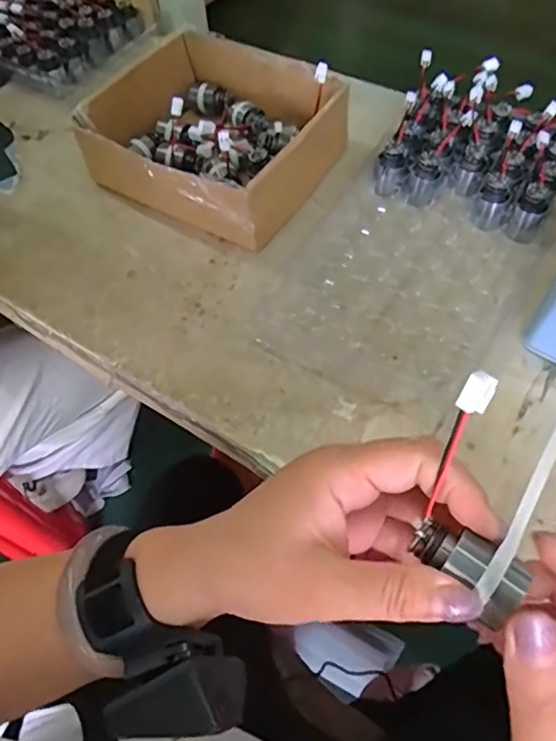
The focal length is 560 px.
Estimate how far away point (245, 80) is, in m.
0.508
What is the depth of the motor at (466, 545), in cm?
20.8
